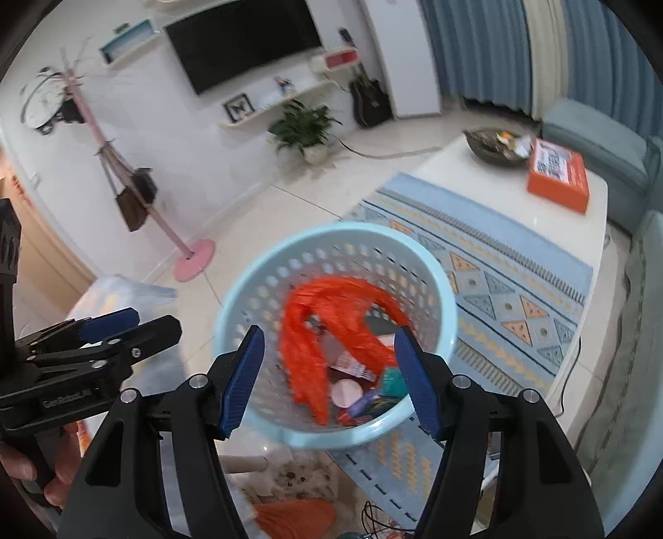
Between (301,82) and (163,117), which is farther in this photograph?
(301,82)

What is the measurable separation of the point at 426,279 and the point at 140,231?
1.849m

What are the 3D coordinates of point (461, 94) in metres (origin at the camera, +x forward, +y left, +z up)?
(1.864, -1.296, 1.746)

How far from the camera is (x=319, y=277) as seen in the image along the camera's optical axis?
38.7 centimetres

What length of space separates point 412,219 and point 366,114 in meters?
1.871

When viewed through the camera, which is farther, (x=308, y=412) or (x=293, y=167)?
(x=293, y=167)

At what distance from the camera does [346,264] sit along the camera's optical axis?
371 mm

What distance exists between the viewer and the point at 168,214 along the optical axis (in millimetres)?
1514

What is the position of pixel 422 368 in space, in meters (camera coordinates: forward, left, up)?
(0.086, -0.034, -0.037)

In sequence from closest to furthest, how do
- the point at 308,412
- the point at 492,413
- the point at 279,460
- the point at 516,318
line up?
1. the point at 492,413
2. the point at 308,412
3. the point at 516,318
4. the point at 279,460

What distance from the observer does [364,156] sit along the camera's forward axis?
177.7 cm

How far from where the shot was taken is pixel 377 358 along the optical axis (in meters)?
0.330

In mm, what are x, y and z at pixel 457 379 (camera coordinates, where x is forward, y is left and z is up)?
(74, -43, -37)

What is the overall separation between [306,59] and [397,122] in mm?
1029

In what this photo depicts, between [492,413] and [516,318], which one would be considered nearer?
[492,413]

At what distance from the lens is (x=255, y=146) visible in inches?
66.29

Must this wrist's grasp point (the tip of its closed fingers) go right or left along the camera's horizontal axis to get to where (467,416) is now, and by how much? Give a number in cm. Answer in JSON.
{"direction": "right", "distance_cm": 3.9}

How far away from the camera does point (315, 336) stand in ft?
1.177

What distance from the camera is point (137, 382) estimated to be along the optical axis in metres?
0.165

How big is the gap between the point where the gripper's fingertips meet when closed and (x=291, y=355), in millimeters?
231

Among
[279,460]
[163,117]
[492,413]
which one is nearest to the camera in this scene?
[492,413]

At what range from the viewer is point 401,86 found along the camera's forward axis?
1815mm

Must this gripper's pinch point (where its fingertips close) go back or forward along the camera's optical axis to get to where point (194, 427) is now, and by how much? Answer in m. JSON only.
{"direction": "back", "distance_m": 0.076}

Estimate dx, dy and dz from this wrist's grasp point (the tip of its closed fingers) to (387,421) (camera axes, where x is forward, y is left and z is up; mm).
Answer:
(42, -42, -82)

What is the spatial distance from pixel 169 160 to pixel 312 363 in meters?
1.687

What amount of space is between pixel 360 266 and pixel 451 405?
0.300 meters

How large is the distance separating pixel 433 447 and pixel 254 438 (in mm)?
668
